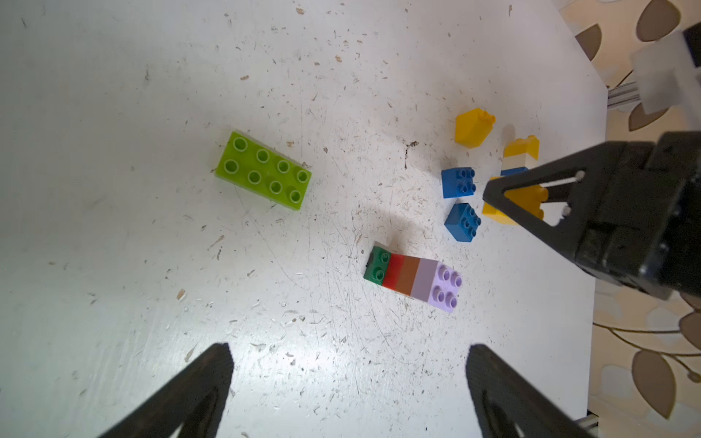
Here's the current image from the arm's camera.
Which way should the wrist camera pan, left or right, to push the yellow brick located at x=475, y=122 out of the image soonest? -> left
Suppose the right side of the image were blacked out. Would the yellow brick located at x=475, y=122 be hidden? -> yes
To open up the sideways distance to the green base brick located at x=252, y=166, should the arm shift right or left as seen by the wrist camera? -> right
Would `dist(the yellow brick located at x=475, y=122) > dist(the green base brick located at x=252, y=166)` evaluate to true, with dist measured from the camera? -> yes
